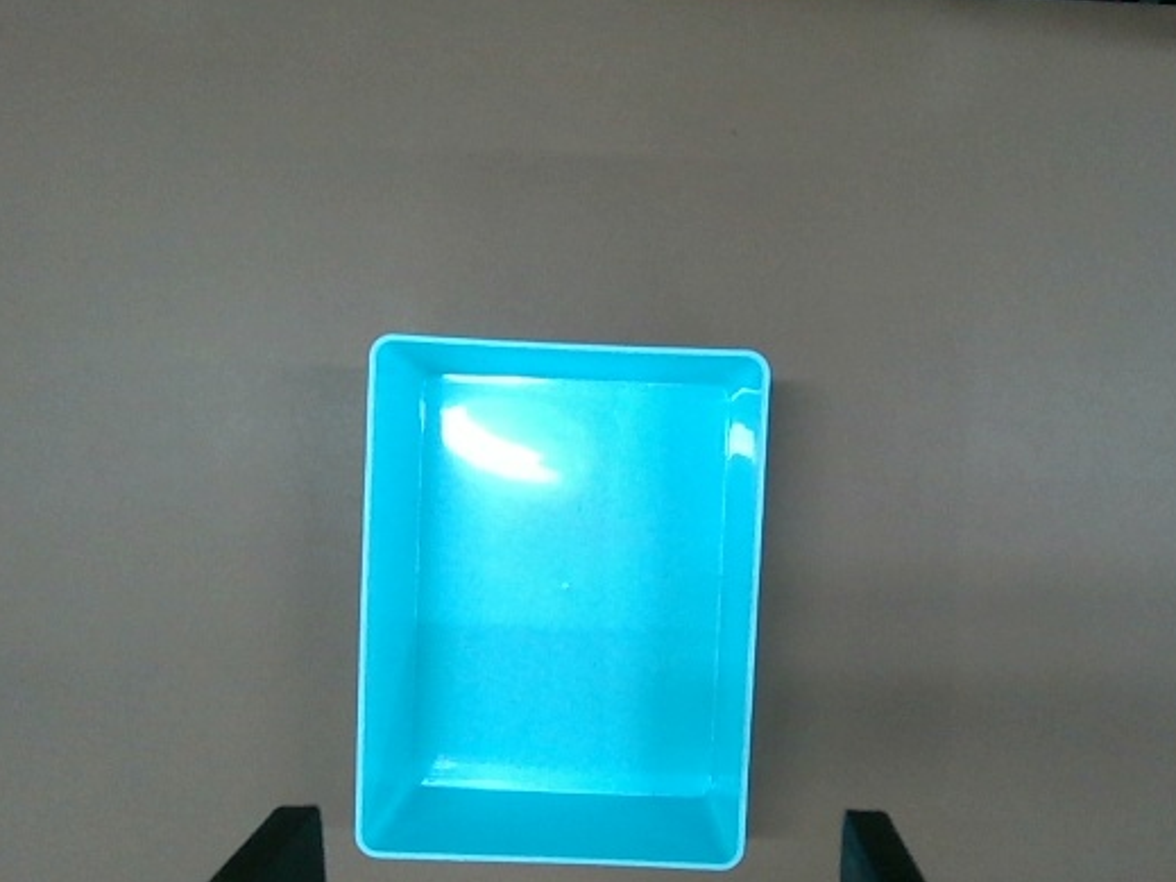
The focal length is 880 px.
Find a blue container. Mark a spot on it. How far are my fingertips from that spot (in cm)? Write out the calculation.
Where the fingertips would meet: at (582, 861), depth ≈ 16.4 cm
Blue container: at (563, 633), depth ≈ 63.8 cm
Forward = object depth - fingertip depth = 63.8 - 16.4 = 47.4 cm
Right of the fingertips ≈ -4.3 cm
Down from the fingertips ≈ 1.4 cm
Distance = √(forward² + right² + down²) = √(47.4² + (-4.3)² + 1.4²) = 47.6 cm
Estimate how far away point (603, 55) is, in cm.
62.0
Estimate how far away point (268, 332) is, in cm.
62.4
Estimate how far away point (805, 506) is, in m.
0.639
